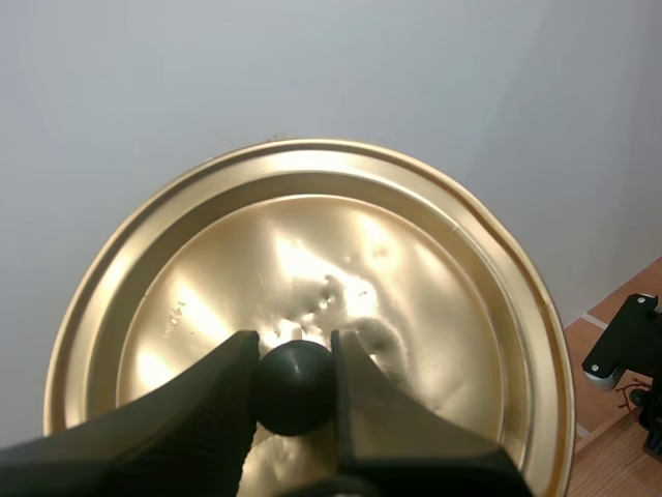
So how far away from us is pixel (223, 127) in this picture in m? 0.352m, roughly.
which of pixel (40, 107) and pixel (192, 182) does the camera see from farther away Pixel (40, 107) is deeper.
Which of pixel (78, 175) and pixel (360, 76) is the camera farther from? That would be pixel (360, 76).
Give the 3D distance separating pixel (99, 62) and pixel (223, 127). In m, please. Somewhere around 0.101m.
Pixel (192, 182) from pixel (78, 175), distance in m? 0.230m
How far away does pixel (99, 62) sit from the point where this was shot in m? That's 0.299m.
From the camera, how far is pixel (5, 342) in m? Estimated at 0.341m.
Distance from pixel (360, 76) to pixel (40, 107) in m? Around 0.265m, point to point.
